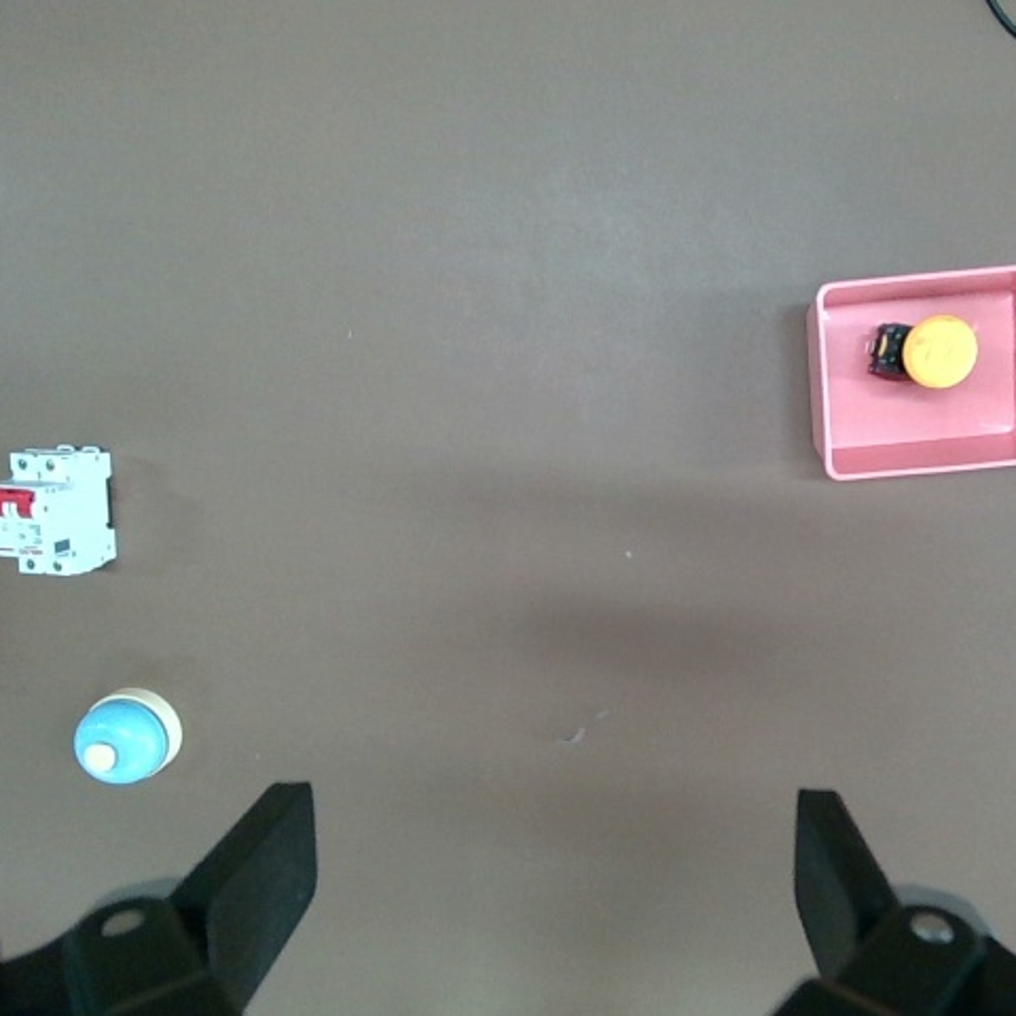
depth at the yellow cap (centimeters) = 43.6
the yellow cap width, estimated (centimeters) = 3.9
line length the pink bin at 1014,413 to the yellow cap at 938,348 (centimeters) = 11.8
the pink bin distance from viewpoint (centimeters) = 51.8
